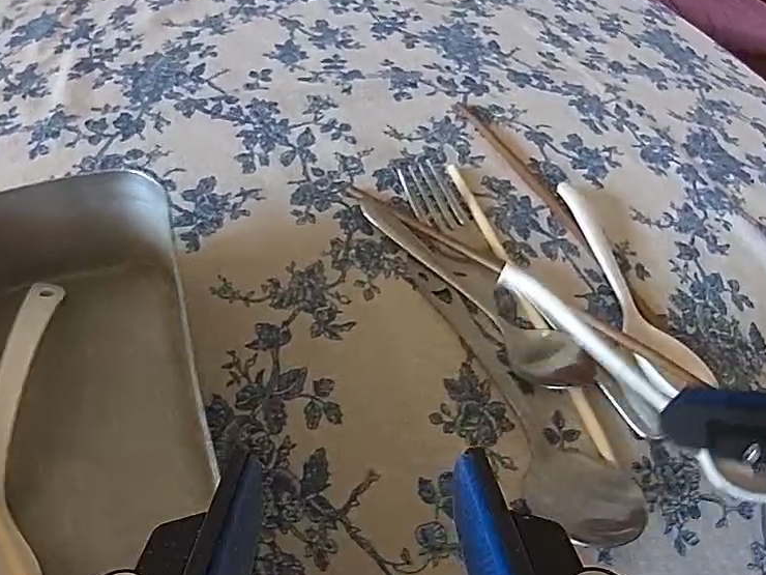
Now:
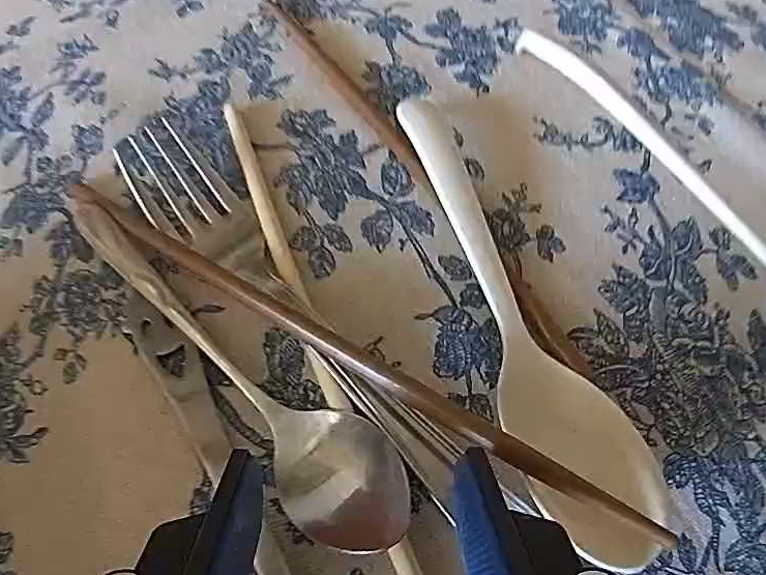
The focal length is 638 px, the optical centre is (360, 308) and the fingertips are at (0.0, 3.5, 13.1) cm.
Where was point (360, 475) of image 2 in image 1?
[569, 355]
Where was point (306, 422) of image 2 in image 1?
[527, 334]
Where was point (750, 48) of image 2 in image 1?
[758, 184]
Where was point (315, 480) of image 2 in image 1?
[544, 355]
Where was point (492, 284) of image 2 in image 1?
[619, 286]
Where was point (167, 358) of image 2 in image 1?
[438, 293]
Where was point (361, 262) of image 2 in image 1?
[543, 264]
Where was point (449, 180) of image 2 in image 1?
[593, 229]
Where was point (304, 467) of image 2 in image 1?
[535, 350]
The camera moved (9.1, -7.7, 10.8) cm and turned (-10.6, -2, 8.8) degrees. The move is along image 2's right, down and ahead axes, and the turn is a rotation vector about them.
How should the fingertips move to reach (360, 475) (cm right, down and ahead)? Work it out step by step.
Match in image 1: (569, 355)
Lens distortion: small
Without the rotation = (569, 355) rotated by (10.6, 2, -8.8) degrees = (591, 202)
Shift in y = 202 - 475 = -273 px
Pixels from centre = 202 - 308 = -106 px
Depth = (focal length * move down - pixels from centre * move ahead) / shift = (638 * (-7.7) - (-106) * 10.8) / (-273) = (-4912.6 - (-1144.8)) / (-273) = -3767.8 / (-273) = 13.8 cm
Right of the camera = (x - centre x) * depth / focal length = (360 - 360) * 13.8 / 638 = 0.0 cm
Down from the camera = (y - centre y) * depth / focal length = (475 - 308) * 13.8 / 638 = 3.6 cm
From the fingertips = (right, down, depth) - fingertips = (0.0, 3.6, 13.8) - (0.0, 3.5, 13.1) = (0.0, 0.1, 0.7) cm
Would closing now pinch that exact spot? maybe
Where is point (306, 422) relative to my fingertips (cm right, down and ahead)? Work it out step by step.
Match in image 1: (527, 334)
Lens distortion: small
Without the rotation = (527, 334) rotated by (10.6, 2, -8.8) degrees = (546, 187)
Shift in x = 546 - 306 = 240 px
Pixels from centre = 546 - 360 = 186 px
Depth = (focal length * move right - pixels from centre * move ahead) / shift = (638 * 9.1 - 186 * 10.8) / 240 = (5805.8 - 2008.8) / 240 = 3797 / 240 = 15.8 cm
Right of the camera = (x - centre x) * depth / focal length = (306 - 360) * 15.8 / 638 = -1.3 cm
Down from the camera = (y - centre y) * depth / focal length = (422 - 308) * 15.8 / 638 = 2.8 cm
From the fingertips = (right, down, depth) - fingertips = (-1.3, 2.8, 15.8) - (0.0, 3.5, 13.1) = (-1.3, -0.7, 2.7) cm
Would closing now pinch that exact spot? no
